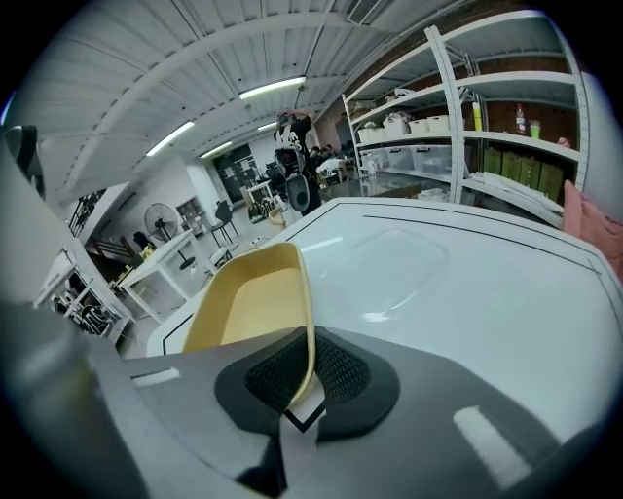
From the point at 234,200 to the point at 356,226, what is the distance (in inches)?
229.94

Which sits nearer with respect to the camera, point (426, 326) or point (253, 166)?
point (426, 326)

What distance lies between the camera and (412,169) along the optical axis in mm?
1349

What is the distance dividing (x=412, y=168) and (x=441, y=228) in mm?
1716

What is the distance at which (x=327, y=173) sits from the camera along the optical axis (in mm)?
1988

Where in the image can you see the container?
(248, 307)

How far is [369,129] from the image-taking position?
175.8 cm

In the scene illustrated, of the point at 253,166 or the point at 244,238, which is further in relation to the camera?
the point at 253,166

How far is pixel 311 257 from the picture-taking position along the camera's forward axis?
0.804ft

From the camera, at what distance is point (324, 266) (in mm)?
218

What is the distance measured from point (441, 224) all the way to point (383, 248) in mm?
138

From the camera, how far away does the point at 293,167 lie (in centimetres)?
163.5

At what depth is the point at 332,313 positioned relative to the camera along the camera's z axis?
15.3cm

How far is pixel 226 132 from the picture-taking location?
3.548 metres

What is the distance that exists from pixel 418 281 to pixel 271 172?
4.693 metres

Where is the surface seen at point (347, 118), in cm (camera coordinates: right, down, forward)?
(77.7, -290.5, 249.4)

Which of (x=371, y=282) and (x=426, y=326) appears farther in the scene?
(x=371, y=282)

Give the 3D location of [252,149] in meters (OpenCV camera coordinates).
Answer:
(-1.999, -3.507, 4.233)
